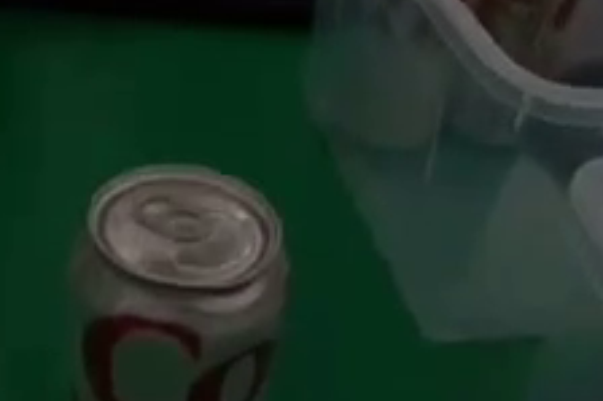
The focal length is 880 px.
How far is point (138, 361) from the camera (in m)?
0.248
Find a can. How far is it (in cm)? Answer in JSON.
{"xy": [179, 343], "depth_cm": 24.5}
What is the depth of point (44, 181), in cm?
43.3
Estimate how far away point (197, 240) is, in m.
0.251
